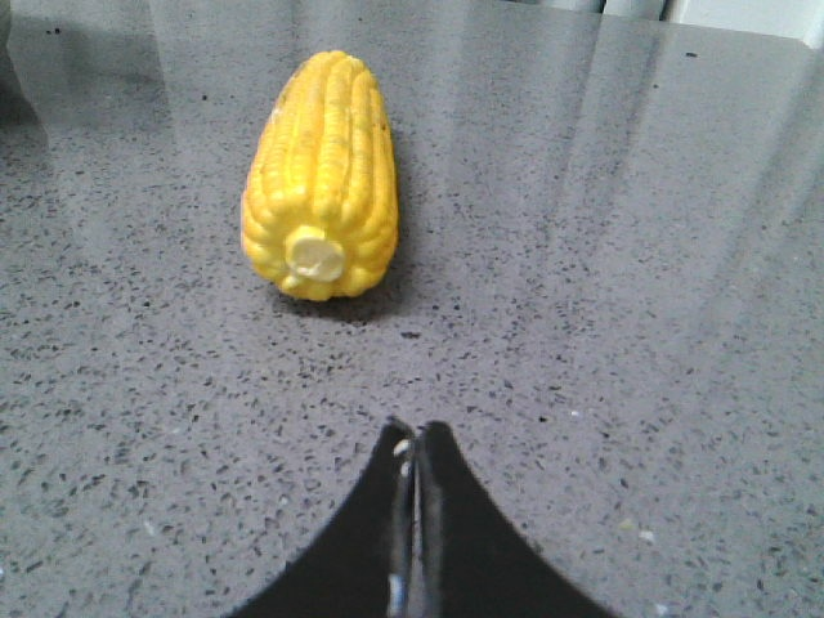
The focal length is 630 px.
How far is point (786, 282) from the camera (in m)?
0.253
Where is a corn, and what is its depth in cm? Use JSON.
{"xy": [318, 224], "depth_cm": 18.3}
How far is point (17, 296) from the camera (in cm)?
20.2
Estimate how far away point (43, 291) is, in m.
0.205
